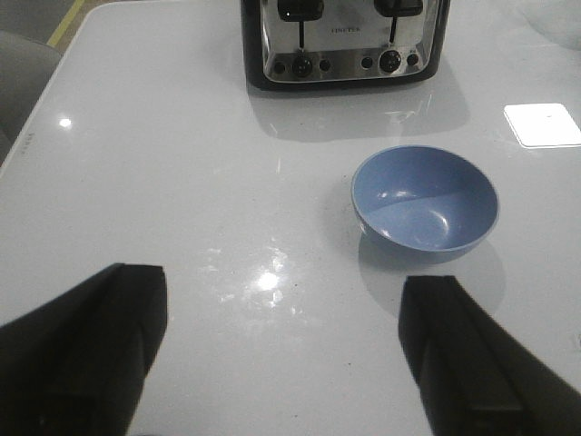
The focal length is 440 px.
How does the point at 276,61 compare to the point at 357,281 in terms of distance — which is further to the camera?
the point at 276,61

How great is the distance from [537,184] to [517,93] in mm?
172

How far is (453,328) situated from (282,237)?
1.230 ft

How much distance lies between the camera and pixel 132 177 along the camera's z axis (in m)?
0.53

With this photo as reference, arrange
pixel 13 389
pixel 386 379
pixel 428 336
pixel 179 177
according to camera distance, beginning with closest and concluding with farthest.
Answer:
pixel 13 389, pixel 428 336, pixel 386 379, pixel 179 177

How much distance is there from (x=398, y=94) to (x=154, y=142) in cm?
33.2

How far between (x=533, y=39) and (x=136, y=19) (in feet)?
2.16

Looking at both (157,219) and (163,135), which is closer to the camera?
(157,219)

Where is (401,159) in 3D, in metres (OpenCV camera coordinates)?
(0.116, -0.040, 0.469)

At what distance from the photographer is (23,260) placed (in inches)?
17.86

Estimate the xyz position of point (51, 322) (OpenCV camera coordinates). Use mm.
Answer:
(-43, 22, 81)

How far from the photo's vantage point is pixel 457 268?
430 mm

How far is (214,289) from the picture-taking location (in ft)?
1.39

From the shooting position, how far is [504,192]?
1.614 feet

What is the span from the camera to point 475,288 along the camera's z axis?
1.361 ft

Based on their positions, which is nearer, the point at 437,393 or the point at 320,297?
the point at 437,393

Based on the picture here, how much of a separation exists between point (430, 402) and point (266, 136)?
498 millimetres

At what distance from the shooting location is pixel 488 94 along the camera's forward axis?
1.997 ft

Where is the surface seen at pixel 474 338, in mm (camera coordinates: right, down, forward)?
(35, 27, 85)

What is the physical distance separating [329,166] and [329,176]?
0.02m

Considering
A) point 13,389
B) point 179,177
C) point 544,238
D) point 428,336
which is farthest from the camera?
point 179,177

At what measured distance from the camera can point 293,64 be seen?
0.58 metres

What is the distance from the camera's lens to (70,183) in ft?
1.72
